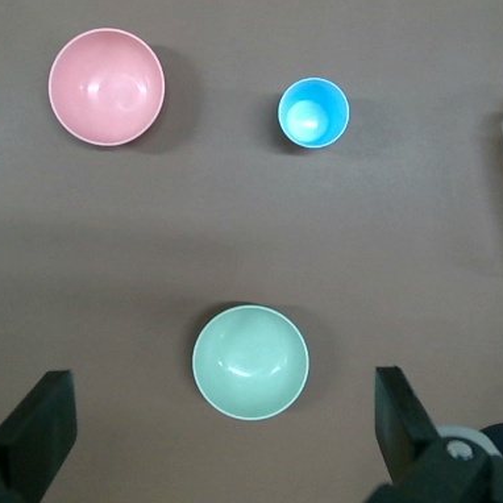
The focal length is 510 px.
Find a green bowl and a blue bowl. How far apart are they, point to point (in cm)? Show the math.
Green bowl: at (249, 354), depth ≈ 62.9 cm
Blue bowl: at (314, 111), depth ≈ 62.4 cm
Offset across the image ≈ 31.0 cm
Depth offset = 62.9 - 62.4 = 0.5 cm
Total distance = sqrt(offset across the image^2 + depth offset^2) = sqrt(31.0^2 + 0.5^2) = 31.0 cm
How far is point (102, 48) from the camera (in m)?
0.600
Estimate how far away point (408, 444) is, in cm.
11.4
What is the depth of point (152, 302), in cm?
63.8
